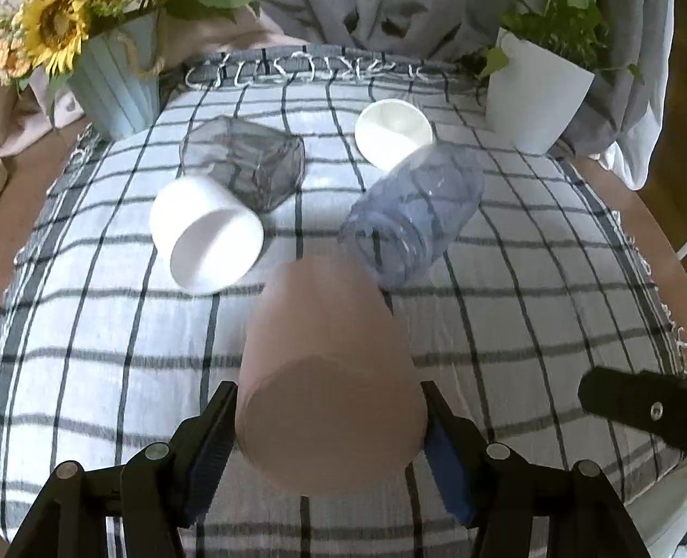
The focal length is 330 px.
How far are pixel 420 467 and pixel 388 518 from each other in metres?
0.035

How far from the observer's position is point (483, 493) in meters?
0.065

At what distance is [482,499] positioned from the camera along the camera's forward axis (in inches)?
2.48

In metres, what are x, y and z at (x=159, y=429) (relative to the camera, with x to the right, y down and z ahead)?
(-0.110, 0.089, 0.162)

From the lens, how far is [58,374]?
168mm

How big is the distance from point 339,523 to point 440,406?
4.21 inches

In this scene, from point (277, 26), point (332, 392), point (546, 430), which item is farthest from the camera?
point (277, 26)

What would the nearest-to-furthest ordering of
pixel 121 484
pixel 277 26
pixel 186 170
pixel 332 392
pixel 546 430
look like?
1. pixel 121 484
2. pixel 332 392
3. pixel 546 430
4. pixel 186 170
5. pixel 277 26

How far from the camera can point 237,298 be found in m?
0.219

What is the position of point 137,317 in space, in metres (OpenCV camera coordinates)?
(-0.146, 0.025, 0.203)

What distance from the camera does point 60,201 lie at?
0.880 ft

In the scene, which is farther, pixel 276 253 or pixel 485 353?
pixel 276 253

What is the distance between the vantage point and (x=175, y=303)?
0.213 meters

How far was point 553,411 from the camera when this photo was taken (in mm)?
186

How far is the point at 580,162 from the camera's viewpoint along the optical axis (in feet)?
1.370

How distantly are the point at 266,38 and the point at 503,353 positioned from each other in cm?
54.5

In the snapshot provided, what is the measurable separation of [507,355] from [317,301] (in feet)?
0.524

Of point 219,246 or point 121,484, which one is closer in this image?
point 121,484

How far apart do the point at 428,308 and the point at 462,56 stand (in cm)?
47.7

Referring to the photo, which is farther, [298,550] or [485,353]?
[485,353]

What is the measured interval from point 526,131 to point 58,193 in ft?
1.955

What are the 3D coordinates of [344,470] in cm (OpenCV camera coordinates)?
(0.1, 5.4, 8.3)

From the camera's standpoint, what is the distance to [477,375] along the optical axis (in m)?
0.200
